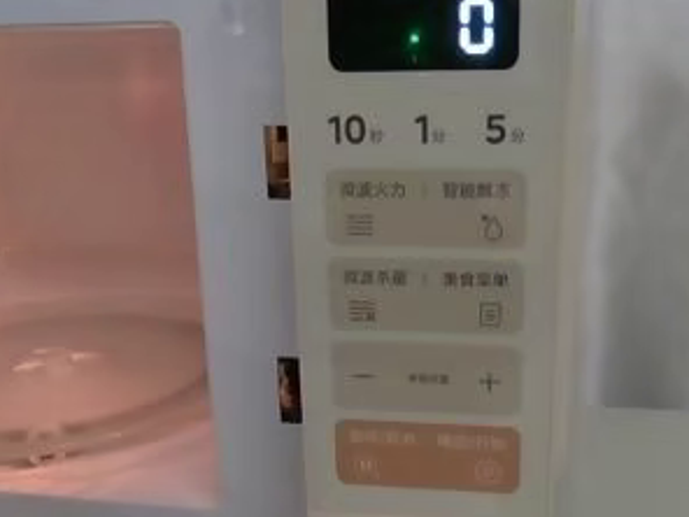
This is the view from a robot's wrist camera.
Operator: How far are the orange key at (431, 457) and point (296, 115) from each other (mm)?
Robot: roughly 113 millimetres
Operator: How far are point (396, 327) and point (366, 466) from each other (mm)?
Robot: roughly 49 millimetres
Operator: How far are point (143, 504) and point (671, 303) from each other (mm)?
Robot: roughly 412 millimetres
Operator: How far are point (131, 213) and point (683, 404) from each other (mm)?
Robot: roughly 393 millimetres
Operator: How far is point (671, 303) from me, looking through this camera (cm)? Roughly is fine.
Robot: roughly 60 centimetres
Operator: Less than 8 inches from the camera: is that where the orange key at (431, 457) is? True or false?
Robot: false
